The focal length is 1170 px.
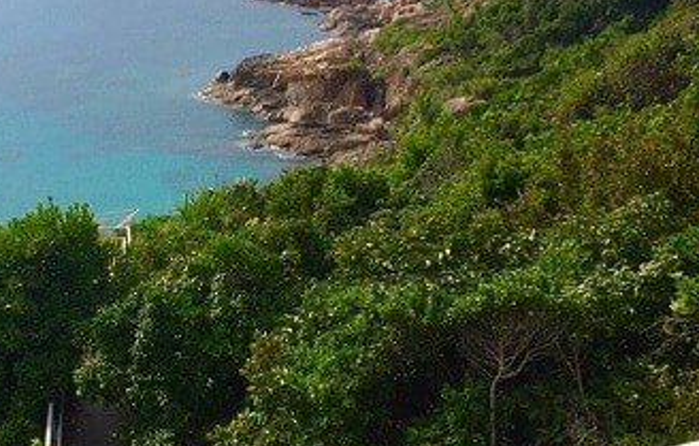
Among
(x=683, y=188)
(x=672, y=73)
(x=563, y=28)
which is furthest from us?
(x=563, y=28)

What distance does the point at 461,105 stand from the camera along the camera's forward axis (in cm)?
3531

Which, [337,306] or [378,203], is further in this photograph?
[378,203]

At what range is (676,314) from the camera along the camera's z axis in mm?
10907

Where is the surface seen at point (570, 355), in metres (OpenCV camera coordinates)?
(2.07, 1.26, 11.34)

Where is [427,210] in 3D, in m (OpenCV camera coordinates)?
(1.01, -0.16, 15.81)

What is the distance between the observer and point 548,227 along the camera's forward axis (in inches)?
565

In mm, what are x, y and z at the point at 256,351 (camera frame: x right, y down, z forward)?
(-1058, 1457, 13202)

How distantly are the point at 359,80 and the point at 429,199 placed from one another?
33775 millimetres

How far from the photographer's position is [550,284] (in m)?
11.5

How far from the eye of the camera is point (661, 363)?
1116 cm

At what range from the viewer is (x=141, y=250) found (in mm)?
19013

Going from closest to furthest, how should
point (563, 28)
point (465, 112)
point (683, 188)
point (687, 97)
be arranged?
point (683, 188)
point (687, 97)
point (465, 112)
point (563, 28)

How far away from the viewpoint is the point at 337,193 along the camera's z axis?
19.4m

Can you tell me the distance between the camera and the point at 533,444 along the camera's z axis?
11.0 m

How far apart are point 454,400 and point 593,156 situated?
5127 mm

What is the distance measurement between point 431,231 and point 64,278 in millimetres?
6004

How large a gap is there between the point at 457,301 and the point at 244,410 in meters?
3.10

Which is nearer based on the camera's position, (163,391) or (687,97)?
(163,391)

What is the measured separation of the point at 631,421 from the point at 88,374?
7479mm

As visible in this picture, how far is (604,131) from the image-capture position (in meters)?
18.1

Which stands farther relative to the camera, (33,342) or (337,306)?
(33,342)

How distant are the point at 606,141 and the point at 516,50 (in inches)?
995
